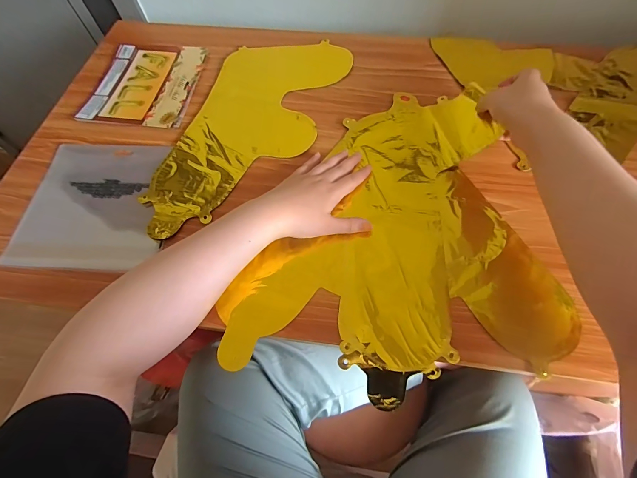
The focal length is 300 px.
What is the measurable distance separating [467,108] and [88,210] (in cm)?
57.1

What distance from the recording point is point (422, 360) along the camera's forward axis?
1.036ft

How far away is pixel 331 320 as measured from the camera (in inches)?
13.39

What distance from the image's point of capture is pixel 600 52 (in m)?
0.542

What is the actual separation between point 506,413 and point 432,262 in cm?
32.3

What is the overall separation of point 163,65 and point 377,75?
1.213 feet

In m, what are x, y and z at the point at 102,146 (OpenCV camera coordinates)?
(-0.320, -0.137, 0.451)

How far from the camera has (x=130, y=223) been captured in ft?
1.516

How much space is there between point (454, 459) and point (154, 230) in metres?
0.547

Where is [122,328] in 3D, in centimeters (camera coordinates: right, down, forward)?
(-18.4, 8.5, 28.7)

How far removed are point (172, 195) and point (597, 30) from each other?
88.5 cm

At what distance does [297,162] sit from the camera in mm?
438

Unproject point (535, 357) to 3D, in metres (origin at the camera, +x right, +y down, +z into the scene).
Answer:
(0.225, 0.122, 0.315)

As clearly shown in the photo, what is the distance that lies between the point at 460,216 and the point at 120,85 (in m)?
0.580

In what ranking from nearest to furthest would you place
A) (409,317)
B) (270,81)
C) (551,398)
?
(409,317) → (270,81) → (551,398)

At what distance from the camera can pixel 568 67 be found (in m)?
0.525

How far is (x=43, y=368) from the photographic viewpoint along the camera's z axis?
0.894 ft

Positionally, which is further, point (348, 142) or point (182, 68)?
point (182, 68)

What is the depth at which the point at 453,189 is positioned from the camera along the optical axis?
41.3 centimetres

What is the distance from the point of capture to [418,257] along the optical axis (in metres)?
0.371

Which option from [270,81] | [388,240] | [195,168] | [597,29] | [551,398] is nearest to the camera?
[388,240]

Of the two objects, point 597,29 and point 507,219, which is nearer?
point 507,219

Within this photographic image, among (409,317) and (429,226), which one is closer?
(409,317)
